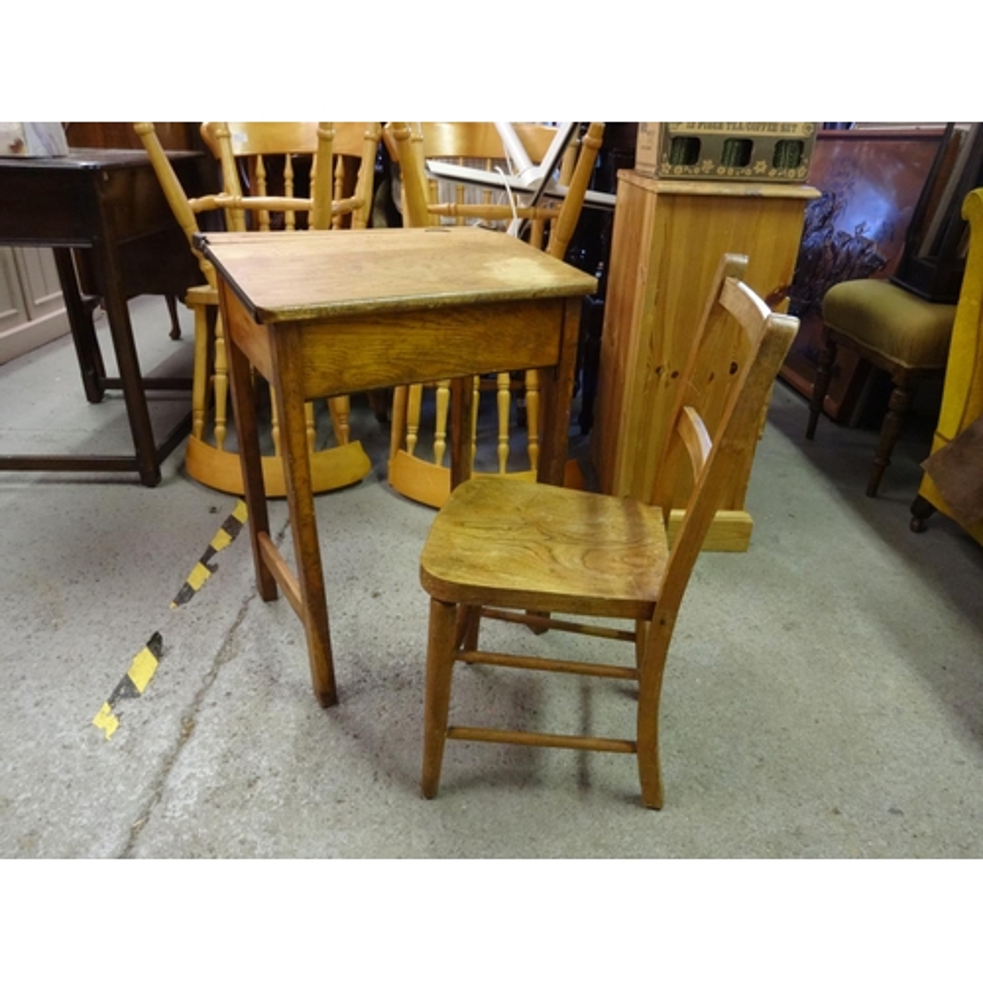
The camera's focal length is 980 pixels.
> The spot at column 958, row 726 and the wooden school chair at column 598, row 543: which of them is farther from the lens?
The spot at column 958, row 726.
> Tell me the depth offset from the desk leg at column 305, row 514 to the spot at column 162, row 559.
Roughly 58 centimeters.
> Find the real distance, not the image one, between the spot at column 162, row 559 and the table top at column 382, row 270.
Roughly 93 centimeters.
